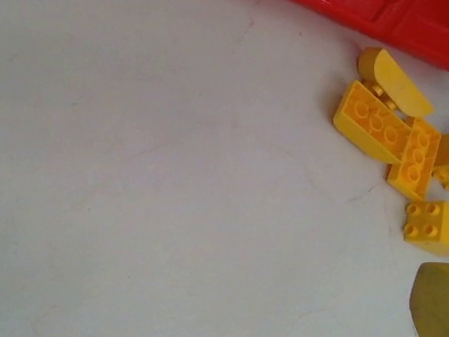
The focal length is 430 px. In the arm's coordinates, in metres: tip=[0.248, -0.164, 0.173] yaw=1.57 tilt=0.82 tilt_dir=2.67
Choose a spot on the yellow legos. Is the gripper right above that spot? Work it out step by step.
Yellow legos: at (407, 153)
Going straight down, the gripper lands at: (66, 260)
Error right in the picture ≈ 0.256 m
Error up in the picture ≈ 0.075 m
Picture right, in the arm's axes = (cos(yaw), sin(yaw)) = (cos(1.57), sin(1.57)) = (0.001, 1.000)
Picture up, in the arm's axes = (-sin(yaw), cos(yaw)) = (-1.000, 0.001)
Move = error right × picture right + error up × picture up = 0.256 × (0.001, 1.000) + 0.075 × (-1.000, 0.001) = (-0.075, 0.256) m
Goal = tip + move = (0.248, -0.164) + (-0.075, 0.256) = (0.173, 0.092) m
Length of the move = √((-0.075)² + 0.256²) = 0.267 m
Lined up (within 0.02 m)? 0.267 ≥ 0.02, so no
